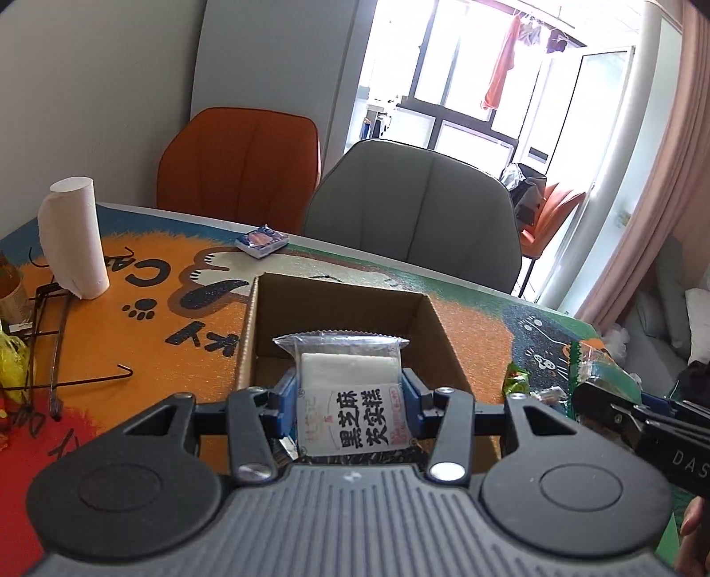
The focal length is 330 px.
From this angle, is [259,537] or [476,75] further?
[476,75]

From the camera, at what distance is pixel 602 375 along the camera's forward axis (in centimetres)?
15.4

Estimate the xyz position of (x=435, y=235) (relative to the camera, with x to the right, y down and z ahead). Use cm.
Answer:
(18.7, -14.0, 71.2)

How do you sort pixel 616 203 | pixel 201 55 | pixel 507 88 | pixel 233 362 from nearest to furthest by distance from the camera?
pixel 233 362
pixel 201 55
pixel 616 203
pixel 507 88

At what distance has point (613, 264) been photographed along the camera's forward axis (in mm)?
1457

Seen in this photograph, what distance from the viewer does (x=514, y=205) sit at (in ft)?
5.663

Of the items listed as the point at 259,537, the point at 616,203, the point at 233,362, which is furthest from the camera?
the point at 616,203

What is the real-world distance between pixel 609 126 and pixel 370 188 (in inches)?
68.85

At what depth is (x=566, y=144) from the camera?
5.977 ft

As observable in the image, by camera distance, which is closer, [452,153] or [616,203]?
[616,203]

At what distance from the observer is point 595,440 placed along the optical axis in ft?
0.196

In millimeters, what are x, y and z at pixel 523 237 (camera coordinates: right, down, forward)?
(1036, -367, 1778)

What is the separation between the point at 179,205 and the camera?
80.7cm

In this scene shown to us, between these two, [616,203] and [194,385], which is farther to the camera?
[616,203]

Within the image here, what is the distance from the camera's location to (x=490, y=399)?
34.6 cm

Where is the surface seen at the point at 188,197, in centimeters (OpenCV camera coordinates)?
(-45.2, -28.0, 80.8)

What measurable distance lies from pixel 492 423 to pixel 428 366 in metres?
0.183

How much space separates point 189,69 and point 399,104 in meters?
2.399

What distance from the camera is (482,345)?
1.395ft

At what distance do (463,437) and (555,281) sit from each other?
2099 millimetres

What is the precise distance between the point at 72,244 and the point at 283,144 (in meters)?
0.638

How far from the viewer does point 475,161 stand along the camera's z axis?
2916 mm

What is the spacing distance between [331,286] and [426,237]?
1.603 ft
